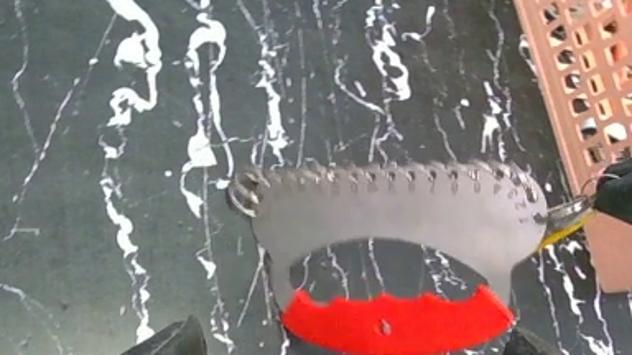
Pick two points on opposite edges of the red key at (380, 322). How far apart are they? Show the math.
True size ≈ 11.0 cm
Endpoints: (284, 325), (514, 320)
Size in pixels = √((514 - 284)² + (325 - 320)²) = 230 px
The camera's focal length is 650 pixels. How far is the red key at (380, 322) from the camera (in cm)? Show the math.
Distance from the camera = focal length × true size / size in pixels = 650 × 11.0 / 230 = 31.1 cm
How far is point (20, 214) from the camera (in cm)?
27.5
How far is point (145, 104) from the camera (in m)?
0.323
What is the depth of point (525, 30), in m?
0.527
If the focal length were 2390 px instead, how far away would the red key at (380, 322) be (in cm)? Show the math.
Distance from the camera = focal length × true size / size in pixels = 2390 × 11.0 / 230 = 114.3 cm
